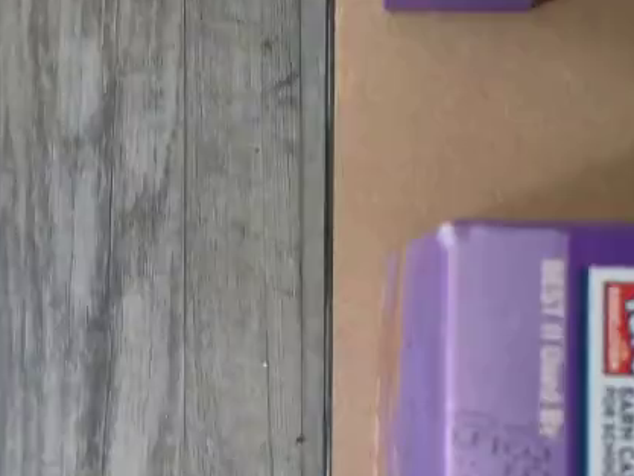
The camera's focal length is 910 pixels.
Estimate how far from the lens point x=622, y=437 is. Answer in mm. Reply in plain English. Maybe 94 millimeters.
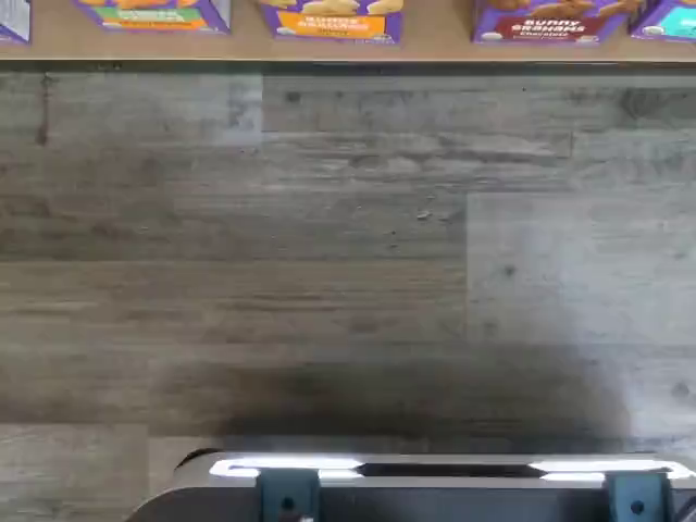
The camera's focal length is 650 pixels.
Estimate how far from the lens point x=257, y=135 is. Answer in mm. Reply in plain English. Maybe 798 millimeters.
